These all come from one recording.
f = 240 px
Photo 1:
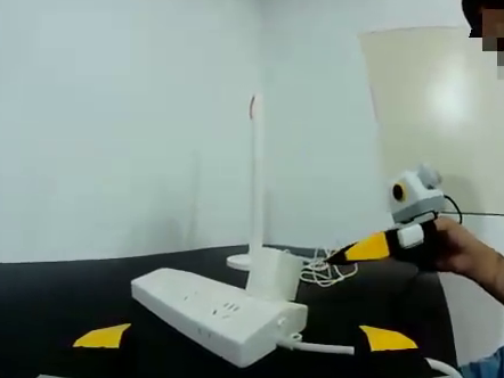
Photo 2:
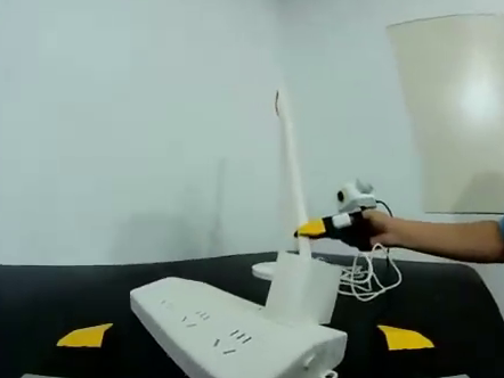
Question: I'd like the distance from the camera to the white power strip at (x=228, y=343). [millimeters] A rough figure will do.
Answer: Somewhere near 124 millimeters.

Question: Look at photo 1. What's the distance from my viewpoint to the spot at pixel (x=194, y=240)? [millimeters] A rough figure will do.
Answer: 759 millimeters from the camera.

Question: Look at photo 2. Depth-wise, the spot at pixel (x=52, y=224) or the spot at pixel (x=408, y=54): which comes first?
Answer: The spot at pixel (x=52, y=224), by the look of it.

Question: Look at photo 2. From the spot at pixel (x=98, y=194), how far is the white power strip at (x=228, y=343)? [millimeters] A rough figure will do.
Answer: approx 500 millimeters

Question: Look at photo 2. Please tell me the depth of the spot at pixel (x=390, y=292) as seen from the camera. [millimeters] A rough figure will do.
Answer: Its depth is about 309 millimeters.

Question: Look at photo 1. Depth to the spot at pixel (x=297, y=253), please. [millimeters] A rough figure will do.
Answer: Close to 743 millimeters.

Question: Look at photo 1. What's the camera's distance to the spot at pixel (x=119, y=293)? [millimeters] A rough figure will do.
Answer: I'd say 284 millimeters.

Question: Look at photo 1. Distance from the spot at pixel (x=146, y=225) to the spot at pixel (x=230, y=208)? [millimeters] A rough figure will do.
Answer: It comes to 344 millimeters.

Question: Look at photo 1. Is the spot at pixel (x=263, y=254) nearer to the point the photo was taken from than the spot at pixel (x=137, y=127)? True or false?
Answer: True.

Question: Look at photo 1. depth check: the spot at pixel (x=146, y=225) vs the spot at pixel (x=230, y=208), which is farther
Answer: It's the spot at pixel (x=230, y=208).

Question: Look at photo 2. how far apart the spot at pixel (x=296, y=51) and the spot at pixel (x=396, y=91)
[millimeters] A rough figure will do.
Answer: I'd say 534 millimeters.

